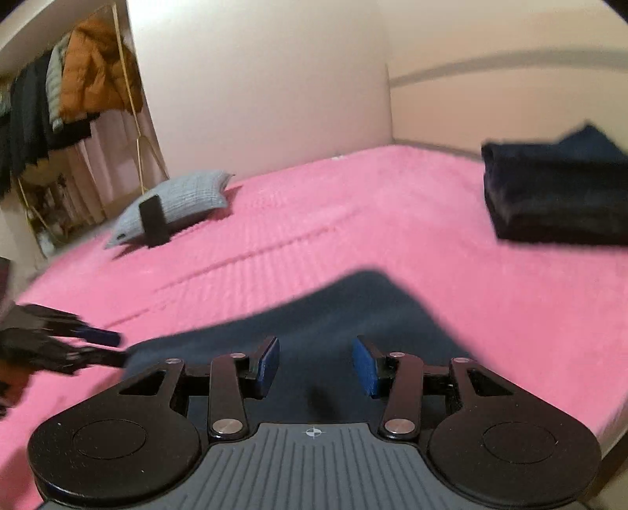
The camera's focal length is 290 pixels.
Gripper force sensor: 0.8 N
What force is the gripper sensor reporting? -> 0.8 N
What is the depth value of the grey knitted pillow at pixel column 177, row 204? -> Around 76.1 cm.
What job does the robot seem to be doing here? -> Folding clothes on a bed.
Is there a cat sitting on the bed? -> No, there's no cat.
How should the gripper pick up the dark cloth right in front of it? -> Pinch it gently by an edge or corner and lift slowly so it doesn't bunch up.
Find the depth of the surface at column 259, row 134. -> It's roughly 129.4 cm from the lens.
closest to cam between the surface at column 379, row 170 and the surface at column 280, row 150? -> Looks like the surface at column 379, row 170.
